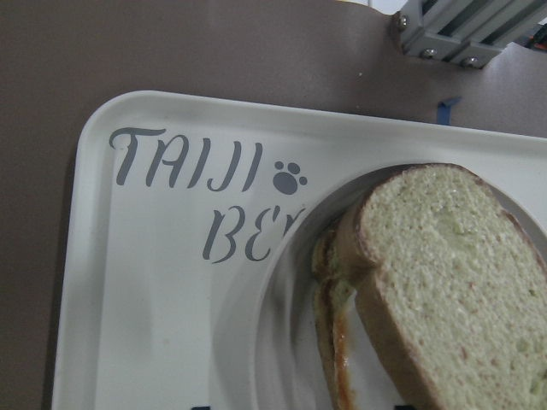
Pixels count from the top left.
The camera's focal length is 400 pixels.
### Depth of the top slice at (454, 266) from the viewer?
7.1 inches

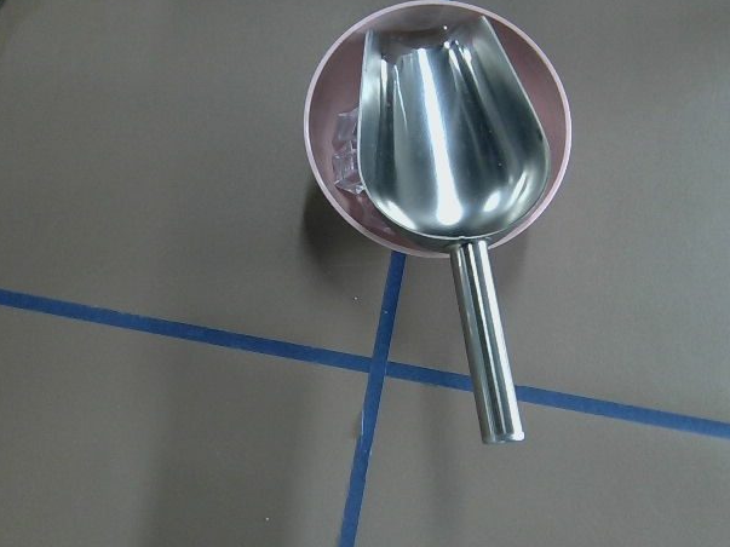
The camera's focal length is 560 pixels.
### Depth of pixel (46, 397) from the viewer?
14.0 inches

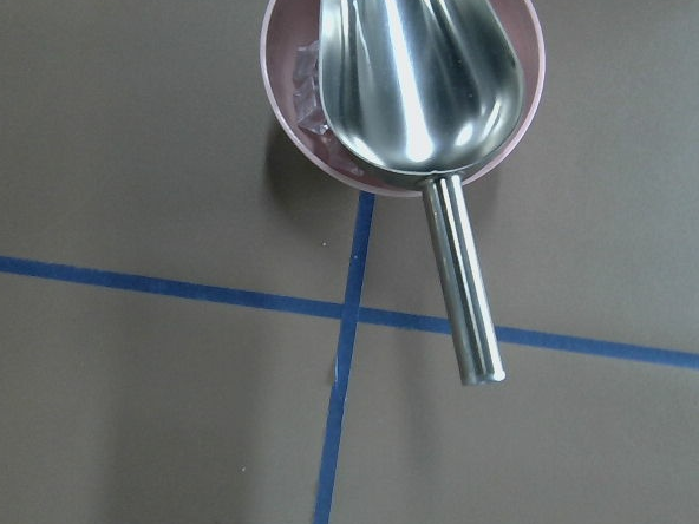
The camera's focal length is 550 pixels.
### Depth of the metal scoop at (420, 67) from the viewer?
10.9 inches

